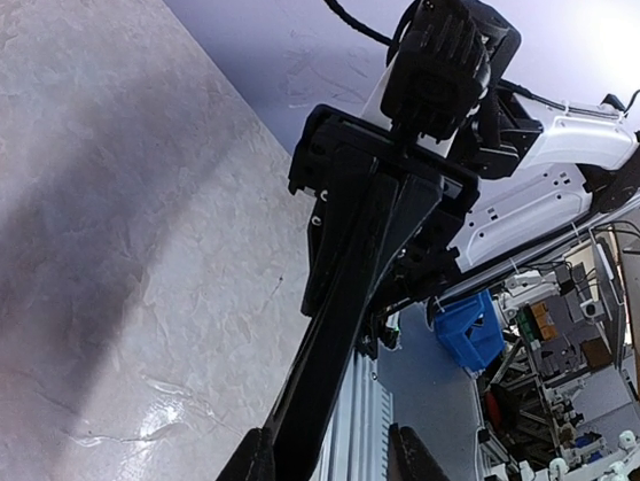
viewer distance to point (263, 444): 0.084 m.
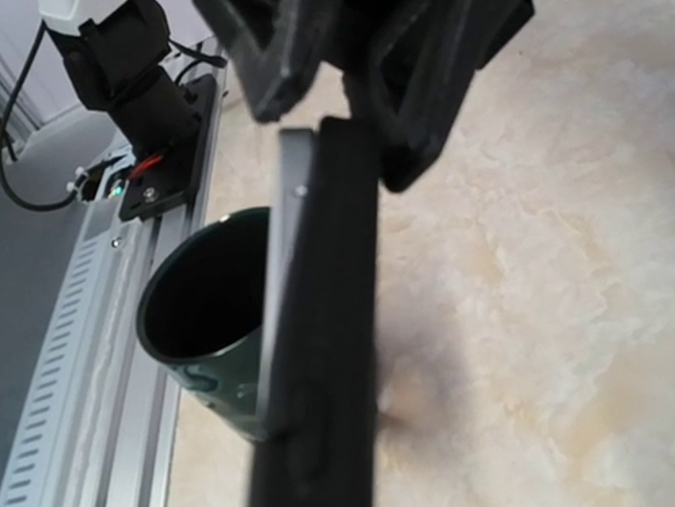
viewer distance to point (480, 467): 0.278 m.
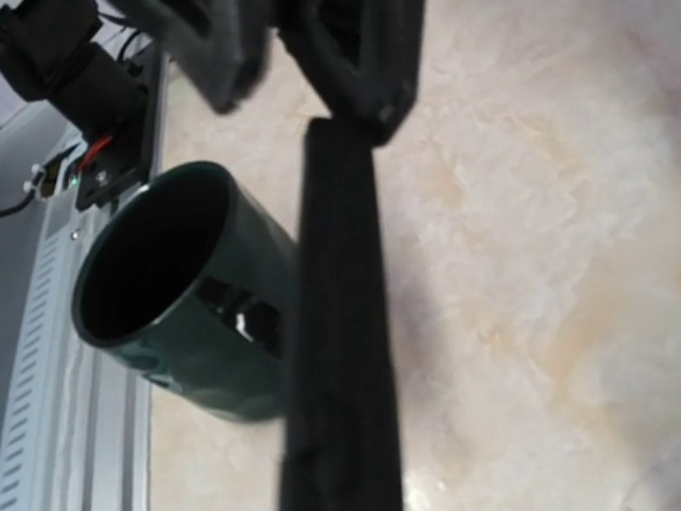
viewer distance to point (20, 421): 0.417 m.
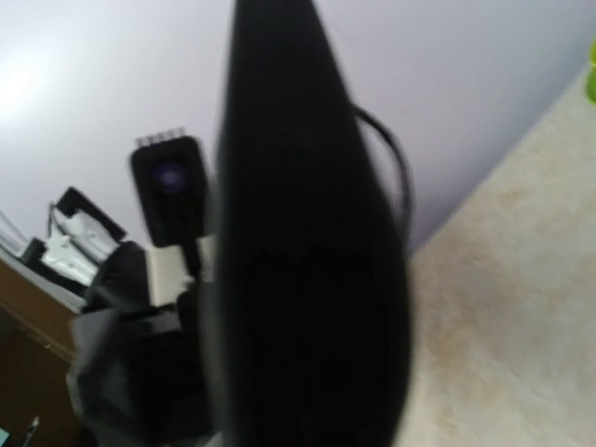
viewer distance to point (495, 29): 0.601 m.
